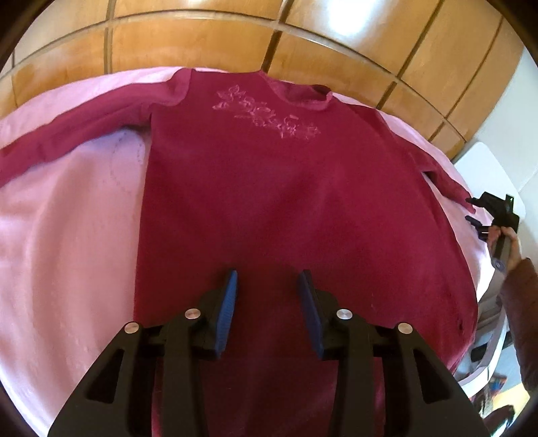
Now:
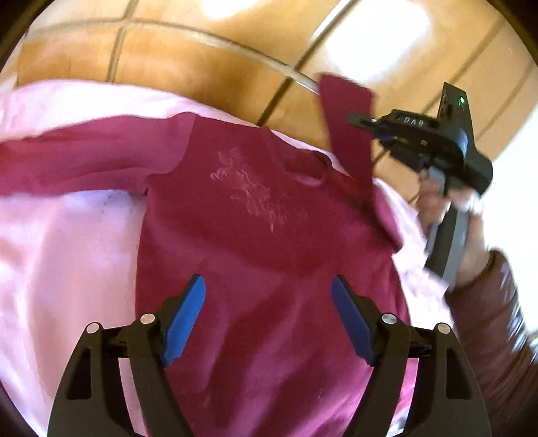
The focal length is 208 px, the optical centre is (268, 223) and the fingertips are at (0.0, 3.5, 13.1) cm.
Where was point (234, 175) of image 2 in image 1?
[237, 104]
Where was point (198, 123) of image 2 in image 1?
[195, 74]
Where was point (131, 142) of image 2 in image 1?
[134, 94]
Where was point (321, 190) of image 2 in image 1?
[327, 112]
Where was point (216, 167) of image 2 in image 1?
[218, 101]
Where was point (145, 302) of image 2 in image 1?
[153, 210]
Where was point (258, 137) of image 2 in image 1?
[256, 78]
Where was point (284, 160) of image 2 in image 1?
[285, 93]
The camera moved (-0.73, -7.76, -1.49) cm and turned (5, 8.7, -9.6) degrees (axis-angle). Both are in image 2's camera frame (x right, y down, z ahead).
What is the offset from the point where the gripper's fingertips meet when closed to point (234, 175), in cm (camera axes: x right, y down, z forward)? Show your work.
In image 1: (237, 104)
Lens distortion: too large to triangulate
Estimated depth ≈ 24.3 cm
Right of the camera ≈ -4.1 cm
Down from the camera ≈ -5.8 cm
Offset = (right, down, depth) - fingertips = (-4.1, -5.8, 24.3) - (0.0, 3.5, 13.1) = (-4.1, -9.3, 11.2) cm
Between the fingers? no
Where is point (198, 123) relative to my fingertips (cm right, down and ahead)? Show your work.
In image 1: (195, 74)
Lens distortion: too large to triangulate
Estimated depth ≈ 24.8 cm
Right of the camera ≈ -9.7 cm
Down from the camera ≈ -13.7 cm
Offset = (right, down, depth) - fingertips = (-9.7, -13.7, 24.8) - (0.0, 3.5, 13.1) = (-9.7, -17.2, 11.7) cm
Between the fingers? no
